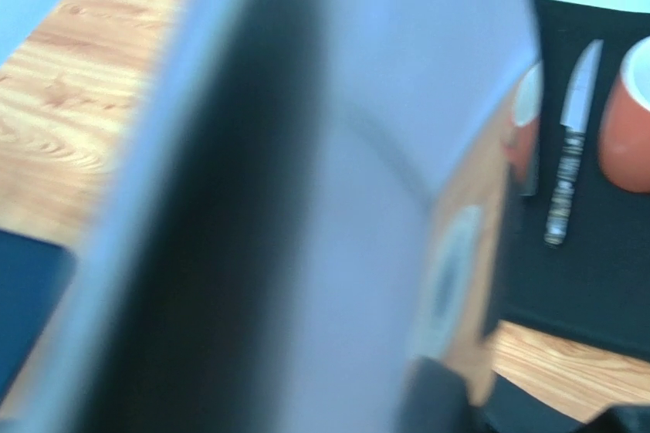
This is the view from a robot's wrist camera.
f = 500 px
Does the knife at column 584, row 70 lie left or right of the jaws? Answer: right
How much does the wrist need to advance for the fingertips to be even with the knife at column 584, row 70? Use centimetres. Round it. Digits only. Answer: 37
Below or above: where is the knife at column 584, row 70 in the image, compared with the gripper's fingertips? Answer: above
